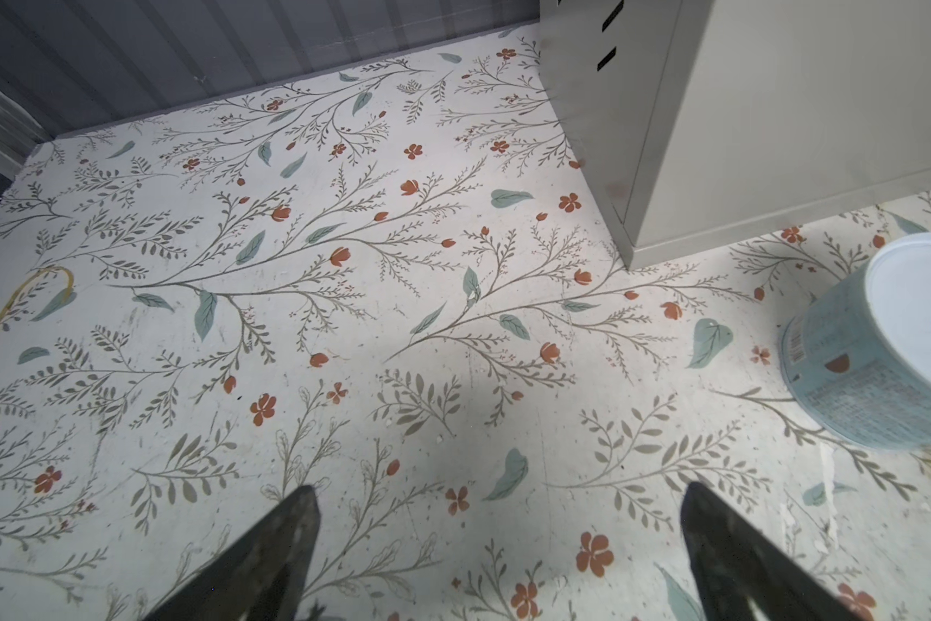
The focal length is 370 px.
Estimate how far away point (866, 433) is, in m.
0.167
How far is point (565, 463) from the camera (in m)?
0.187
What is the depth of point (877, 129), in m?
0.179
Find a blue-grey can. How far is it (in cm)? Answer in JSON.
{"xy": [897, 350], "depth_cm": 13.6}
